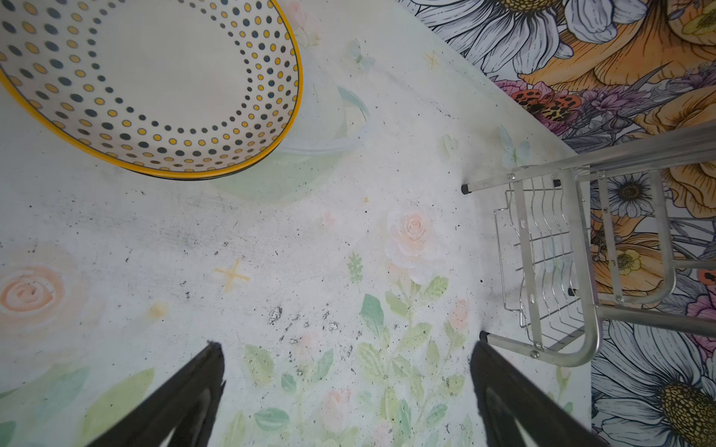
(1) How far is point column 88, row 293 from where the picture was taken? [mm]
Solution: 202 mm
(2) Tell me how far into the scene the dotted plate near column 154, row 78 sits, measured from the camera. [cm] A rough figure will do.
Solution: 22 cm
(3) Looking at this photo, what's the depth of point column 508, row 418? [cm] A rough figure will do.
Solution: 8 cm
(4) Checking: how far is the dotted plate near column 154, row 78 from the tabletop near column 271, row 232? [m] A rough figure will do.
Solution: 0.16 m
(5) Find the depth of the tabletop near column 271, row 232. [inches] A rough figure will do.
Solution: 11 in
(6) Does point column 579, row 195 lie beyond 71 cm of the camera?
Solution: no
